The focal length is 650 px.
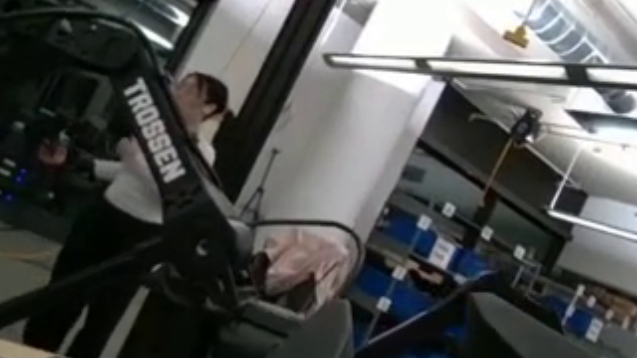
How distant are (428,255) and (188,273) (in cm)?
540.9

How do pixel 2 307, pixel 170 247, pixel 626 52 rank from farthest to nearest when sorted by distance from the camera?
pixel 626 52 → pixel 2 307 → pixel 170 247

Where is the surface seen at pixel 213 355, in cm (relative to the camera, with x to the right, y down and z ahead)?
(-8.7, 14.9, 54.0)

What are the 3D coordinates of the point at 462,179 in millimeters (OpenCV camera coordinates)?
(1349, 12, 5953)

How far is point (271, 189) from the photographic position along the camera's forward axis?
510.1 centimetres

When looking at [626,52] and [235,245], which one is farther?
[626,52]

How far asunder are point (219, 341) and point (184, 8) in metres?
5.290

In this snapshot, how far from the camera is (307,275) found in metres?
2.835

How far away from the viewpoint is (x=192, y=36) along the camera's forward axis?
17.844 feet

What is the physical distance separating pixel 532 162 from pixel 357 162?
6.332 feet

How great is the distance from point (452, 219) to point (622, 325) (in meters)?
1.755

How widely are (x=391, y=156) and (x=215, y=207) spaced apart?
462.7cm

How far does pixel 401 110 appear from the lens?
16.800 ft

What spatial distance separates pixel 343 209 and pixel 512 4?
6.768 feet

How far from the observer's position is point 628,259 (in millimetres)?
5483

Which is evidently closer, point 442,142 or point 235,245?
point 235,245

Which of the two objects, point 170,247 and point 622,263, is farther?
point 622,263

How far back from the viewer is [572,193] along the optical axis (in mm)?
5889

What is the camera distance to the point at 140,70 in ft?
1.930

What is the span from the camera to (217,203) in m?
0.564

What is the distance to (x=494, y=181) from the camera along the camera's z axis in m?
5.892

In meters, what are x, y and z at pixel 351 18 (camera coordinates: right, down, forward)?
(0.256, -1.212, 4.958)

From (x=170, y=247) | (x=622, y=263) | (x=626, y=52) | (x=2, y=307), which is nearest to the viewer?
(x=170, y=247)
